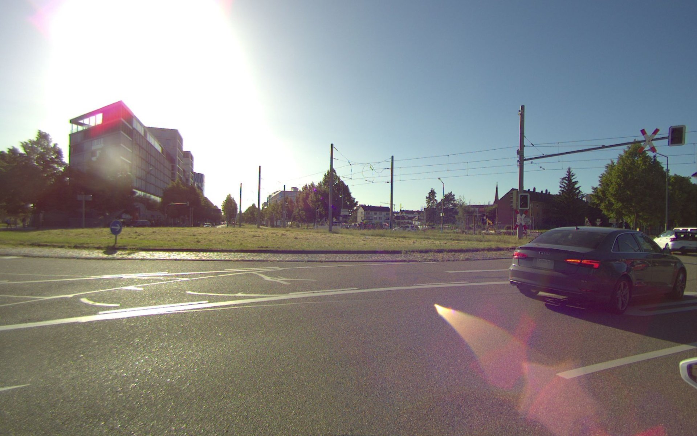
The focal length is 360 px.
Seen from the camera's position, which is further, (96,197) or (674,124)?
(96,197)

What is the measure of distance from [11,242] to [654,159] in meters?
58.4

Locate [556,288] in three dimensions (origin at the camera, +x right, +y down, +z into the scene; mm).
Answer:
(3195, 1017, 5564)

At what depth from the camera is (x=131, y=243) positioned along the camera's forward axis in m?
13.7

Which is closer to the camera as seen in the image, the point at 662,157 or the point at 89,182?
the point at 662,157

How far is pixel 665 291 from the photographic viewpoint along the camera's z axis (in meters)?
7.13

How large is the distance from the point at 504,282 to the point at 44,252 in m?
13.7

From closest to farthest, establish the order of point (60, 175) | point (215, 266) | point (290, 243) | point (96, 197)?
1. point (215, 266)
2. point (290, 243)
3. point (60, 175)
4. point (96, 197)

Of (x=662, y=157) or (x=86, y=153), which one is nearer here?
(x=662, y=157)

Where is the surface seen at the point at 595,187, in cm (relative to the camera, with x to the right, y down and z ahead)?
(3134, -409, 4590)

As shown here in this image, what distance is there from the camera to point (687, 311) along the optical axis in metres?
6.03

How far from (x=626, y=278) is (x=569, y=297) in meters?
1.47

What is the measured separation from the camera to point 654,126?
19223 millimetres

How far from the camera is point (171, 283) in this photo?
7.06 m

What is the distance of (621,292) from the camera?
20.2ft

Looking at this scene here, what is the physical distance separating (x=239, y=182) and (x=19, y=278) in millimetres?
62963

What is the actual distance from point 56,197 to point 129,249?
167 ft

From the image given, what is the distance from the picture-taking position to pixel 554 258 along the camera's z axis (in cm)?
562

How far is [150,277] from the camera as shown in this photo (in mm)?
8059

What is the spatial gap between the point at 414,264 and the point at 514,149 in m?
15.7

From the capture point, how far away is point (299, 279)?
804 cm

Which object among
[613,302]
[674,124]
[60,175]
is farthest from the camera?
[60,175]

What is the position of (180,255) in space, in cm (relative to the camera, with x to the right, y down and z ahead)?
(-537, 106, 1128)
